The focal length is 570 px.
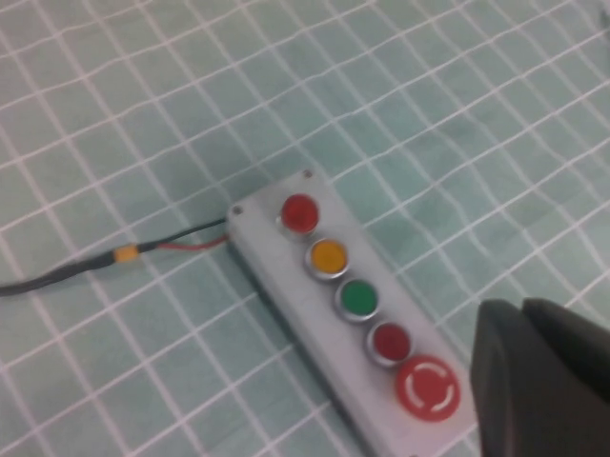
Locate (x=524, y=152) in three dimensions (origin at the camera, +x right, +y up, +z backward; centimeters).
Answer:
(20.5, 7.4, -52.3)

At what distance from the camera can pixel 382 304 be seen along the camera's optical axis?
0.369 m

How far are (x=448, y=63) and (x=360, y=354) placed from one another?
330 mm

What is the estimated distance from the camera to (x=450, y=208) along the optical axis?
0.488 m

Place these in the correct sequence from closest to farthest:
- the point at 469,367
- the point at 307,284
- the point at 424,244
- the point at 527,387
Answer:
the point at 527,387, the point at 307,284, the point at 469,367, the point at 424,244

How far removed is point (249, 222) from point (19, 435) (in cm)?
20.1

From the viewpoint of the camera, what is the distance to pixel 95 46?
50.7 cm

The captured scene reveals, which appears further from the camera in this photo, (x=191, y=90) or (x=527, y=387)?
(x=191, y=90)

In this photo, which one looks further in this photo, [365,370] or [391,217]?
[391,217]

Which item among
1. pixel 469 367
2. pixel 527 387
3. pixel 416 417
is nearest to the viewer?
pixel 527 387

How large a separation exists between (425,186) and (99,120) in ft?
0.912

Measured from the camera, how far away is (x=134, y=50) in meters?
0.511

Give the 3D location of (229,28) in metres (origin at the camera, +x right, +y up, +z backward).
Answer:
(-0.063, 0.192, -0.536)

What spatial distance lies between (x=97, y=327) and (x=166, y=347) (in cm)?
5.0

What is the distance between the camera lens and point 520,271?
0.471m

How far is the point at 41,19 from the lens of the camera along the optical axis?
51.0 centimetres

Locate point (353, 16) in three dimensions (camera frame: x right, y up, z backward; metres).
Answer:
(0.054, 0.213, -0.563)

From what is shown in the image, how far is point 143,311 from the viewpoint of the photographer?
0.416 m

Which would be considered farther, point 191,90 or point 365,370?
point 191,90

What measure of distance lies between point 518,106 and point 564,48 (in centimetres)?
10.1

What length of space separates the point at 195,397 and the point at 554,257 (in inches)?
12.17

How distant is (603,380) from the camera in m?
0.070

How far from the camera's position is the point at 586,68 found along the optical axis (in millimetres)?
578
